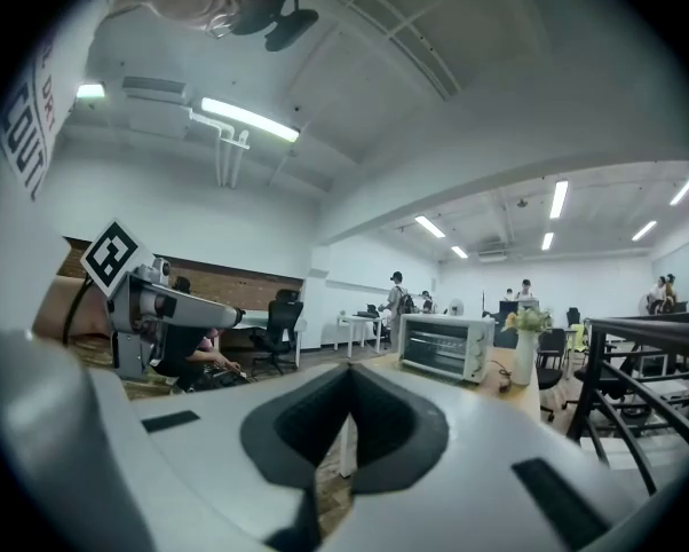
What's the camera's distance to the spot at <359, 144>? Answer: 230.6 centimetres
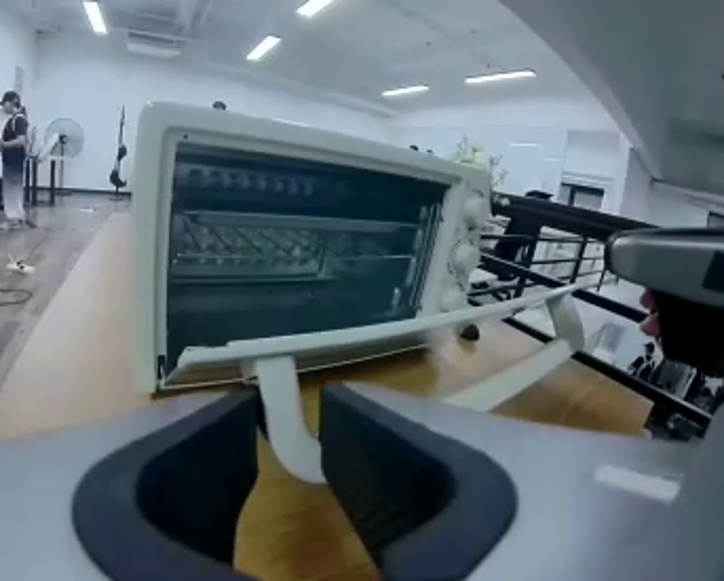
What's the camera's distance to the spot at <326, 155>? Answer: 27.0 centimetres
